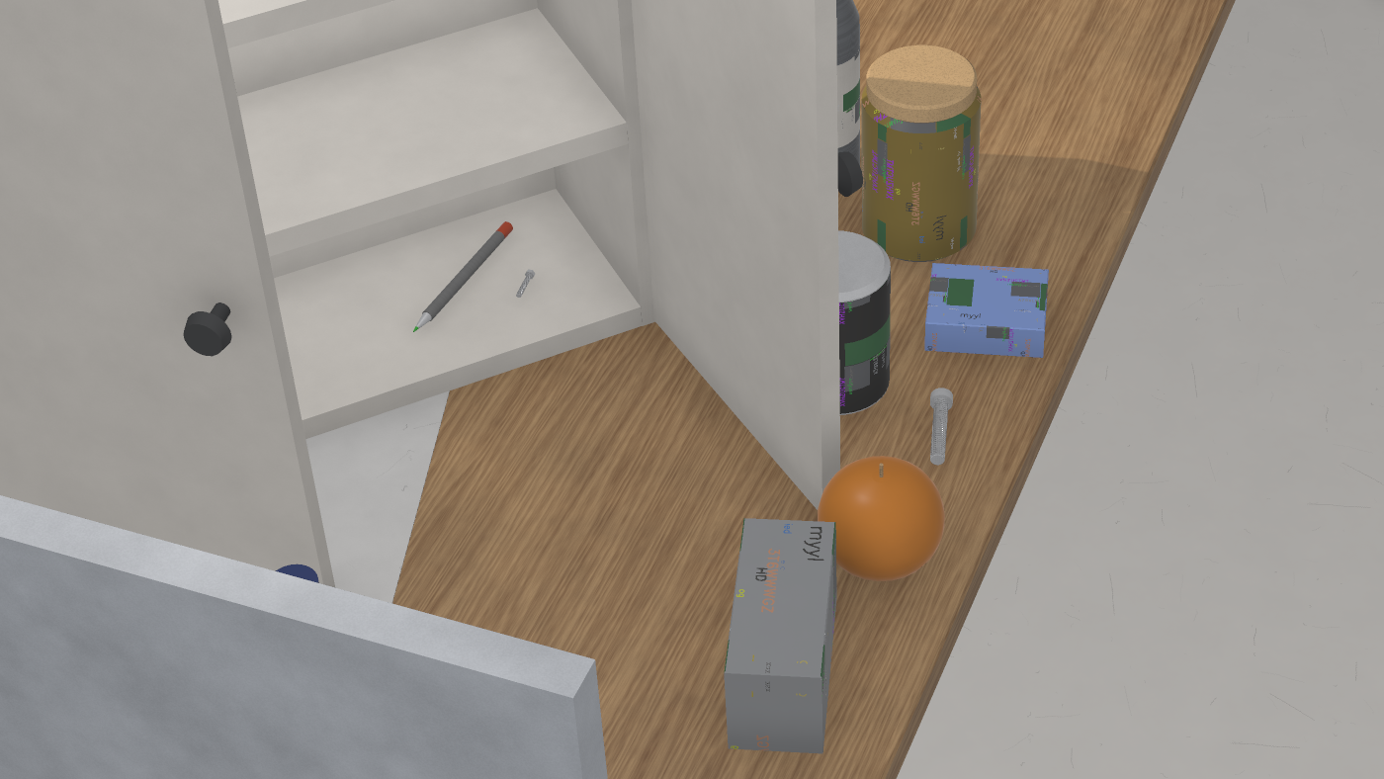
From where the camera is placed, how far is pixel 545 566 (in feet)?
5.50

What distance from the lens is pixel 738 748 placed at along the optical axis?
1.55 m

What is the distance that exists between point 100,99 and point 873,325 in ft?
1.83

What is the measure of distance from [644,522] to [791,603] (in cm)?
18.5

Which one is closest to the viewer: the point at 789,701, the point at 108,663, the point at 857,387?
the point at 108,663

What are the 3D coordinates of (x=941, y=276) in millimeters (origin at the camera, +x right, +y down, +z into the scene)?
(178, -81, 1837)

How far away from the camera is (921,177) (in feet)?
6.01

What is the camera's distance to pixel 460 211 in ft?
6.29

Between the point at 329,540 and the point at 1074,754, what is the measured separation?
0.93 metres

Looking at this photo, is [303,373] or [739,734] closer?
[739,734]

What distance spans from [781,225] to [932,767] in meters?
0.93

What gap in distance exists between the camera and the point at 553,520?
1.71 m

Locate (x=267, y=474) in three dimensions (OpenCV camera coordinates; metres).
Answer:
(-0.260, 0.052, 1.576)

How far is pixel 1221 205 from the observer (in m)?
2.97

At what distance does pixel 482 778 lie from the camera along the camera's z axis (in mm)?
994

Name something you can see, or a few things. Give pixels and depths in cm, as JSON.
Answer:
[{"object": "pen", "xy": [465, 274], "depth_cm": 186.2}, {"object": "jar", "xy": [920, 152], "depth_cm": 181.7}]

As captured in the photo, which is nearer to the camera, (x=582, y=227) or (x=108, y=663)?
(x=108, y=663)

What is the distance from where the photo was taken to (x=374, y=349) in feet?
5.96
